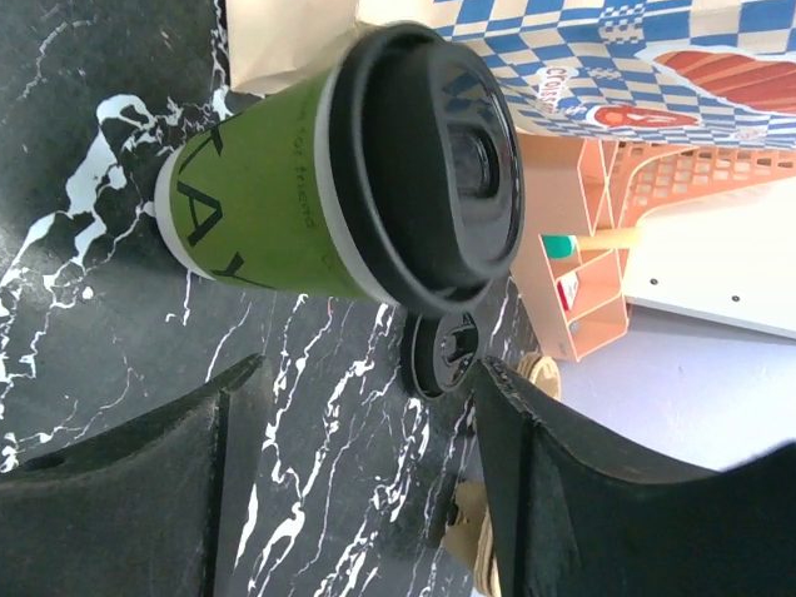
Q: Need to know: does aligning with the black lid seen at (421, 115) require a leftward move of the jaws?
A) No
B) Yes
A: A) No
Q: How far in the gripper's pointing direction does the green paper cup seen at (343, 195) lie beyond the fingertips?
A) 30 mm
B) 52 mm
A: A) 30 mm
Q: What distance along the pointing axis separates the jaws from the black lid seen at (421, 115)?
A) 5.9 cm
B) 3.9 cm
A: B) 3.9 cm
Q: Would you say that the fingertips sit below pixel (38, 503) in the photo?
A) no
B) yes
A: A) no
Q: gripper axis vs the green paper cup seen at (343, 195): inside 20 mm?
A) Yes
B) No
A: B) No
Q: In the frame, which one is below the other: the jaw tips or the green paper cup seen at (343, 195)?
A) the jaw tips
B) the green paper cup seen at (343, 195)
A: A) the jaw tips
